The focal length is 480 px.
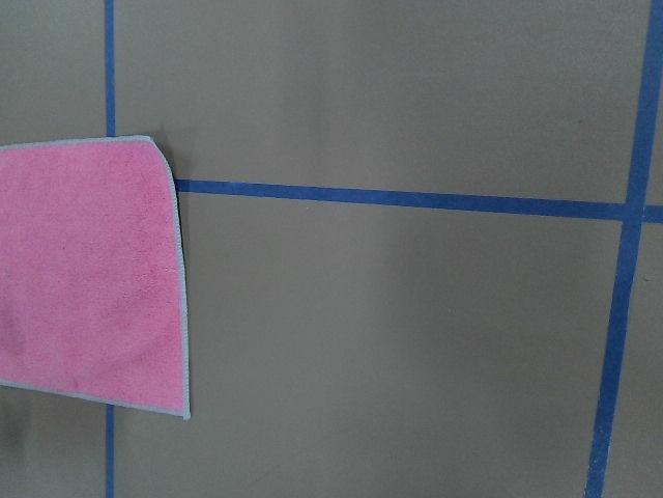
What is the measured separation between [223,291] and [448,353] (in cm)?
18.4

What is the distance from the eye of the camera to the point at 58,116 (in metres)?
0.435

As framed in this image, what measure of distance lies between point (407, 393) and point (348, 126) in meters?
0.198

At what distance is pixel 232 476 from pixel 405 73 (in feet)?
1.151

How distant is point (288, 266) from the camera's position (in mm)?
370

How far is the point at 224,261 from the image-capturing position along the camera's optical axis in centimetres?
39.0

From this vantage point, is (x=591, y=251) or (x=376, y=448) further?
(x=376, y=448)

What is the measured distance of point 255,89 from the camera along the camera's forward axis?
1.199 ft

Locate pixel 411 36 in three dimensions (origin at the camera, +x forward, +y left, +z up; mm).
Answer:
(322, -54, 142)

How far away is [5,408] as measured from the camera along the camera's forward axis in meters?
0.503

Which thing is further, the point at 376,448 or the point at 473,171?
the point at 376,448

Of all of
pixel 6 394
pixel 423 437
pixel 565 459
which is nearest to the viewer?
pixel 565 459

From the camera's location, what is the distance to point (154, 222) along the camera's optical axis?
407mm

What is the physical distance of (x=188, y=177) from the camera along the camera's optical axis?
0.394m

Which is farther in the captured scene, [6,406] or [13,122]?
[6,406]

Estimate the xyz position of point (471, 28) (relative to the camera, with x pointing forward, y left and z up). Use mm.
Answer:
(309, -91, 141)

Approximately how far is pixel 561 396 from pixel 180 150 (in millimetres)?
337

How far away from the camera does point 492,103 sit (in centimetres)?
30.9

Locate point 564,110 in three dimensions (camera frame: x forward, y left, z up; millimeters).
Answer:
(295, -144, 85)

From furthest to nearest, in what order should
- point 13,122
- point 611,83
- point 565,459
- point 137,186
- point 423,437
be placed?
point 13,122
point 137,186
point 423,437
point 565,459
point 611,83

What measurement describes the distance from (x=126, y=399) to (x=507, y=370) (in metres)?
0.330

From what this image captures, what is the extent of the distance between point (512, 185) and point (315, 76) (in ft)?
0.521

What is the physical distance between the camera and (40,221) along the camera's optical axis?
45.3 centimetres
